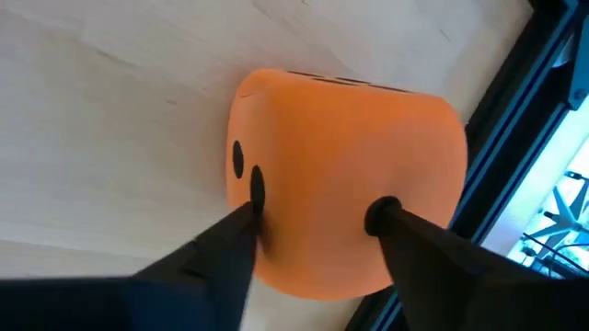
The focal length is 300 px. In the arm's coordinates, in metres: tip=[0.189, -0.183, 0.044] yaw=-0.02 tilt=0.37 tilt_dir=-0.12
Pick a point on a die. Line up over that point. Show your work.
Die: pixel (350, 175)
Where the gripper would land: (321, 214)
Gap right in the picture ≈ 0.002 m
Gap up in the picture ≈ 0.022 m
Picture right, in the arm's axes = (cos(yaw), sin(yaw)) = (cos(-0.02), sin(-0.02)) = (1.000, -0.020)
Picture up, in the arm's axes = (-sin(yaw), cos(yaw)) = (0.020, 1.000)
Move = gap right × picture right + gap up × picture up = 0.002 × (1.000, -0.020) + 0.022 × (0.020, 1.000) = (0.002, 0.022) m
New position = tip + move = (0.189, -0.183) + (0.002, 0.022) = (0.191, -0.161) m
Distance to move = √(0.002² + 0.022²) = 0.022 m
Lined up to begin with (within 0.02 m)? 0.022 ≥ 0.02, so no
